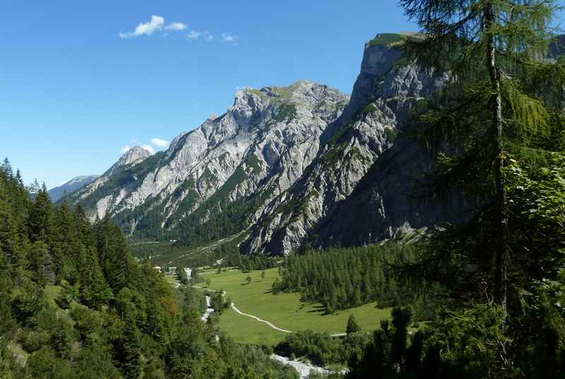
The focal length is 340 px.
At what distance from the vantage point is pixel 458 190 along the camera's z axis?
12.2 m

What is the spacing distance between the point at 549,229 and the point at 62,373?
60.3 m

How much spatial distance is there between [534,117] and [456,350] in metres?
6.96

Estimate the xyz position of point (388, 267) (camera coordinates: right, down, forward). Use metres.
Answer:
(3.77, 2.80, 12.33)

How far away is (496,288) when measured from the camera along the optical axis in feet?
34.7

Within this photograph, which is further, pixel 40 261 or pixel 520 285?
pixel 40 261

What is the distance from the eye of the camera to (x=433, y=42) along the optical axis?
12.4 meters

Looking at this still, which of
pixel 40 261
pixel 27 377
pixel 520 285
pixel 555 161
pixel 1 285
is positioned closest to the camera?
pixel 555 161

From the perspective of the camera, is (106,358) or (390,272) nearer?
(390,272)

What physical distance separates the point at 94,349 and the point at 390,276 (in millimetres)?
62226

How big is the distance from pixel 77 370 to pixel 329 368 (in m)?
50.9

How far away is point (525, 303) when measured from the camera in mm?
7926

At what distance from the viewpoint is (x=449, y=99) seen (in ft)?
40.8

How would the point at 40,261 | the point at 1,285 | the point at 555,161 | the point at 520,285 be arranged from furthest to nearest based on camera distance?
1. the point at 40,261
2. the point at 1,285
3. the point at 520,285
4. the point at 555,161

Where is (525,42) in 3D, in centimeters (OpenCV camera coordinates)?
(743, -450, 1055)

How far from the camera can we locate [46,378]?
153ft

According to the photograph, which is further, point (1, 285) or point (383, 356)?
point (1, 285)

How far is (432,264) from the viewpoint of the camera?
11820 mm

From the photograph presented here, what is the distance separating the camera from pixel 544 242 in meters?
10.8

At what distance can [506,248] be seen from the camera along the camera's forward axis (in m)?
10.5

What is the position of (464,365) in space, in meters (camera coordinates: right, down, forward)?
(4.41, 4.28, 8.37)

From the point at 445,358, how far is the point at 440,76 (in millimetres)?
10745

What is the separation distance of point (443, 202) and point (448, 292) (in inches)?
162
